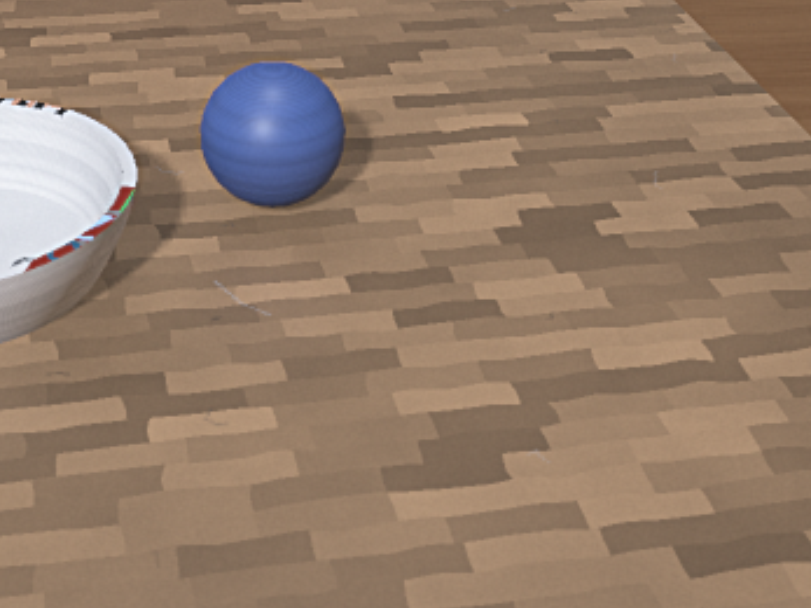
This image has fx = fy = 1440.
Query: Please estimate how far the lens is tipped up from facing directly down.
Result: 56°
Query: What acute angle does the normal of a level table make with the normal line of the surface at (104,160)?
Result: 72°
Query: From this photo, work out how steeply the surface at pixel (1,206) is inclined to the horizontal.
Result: 0°
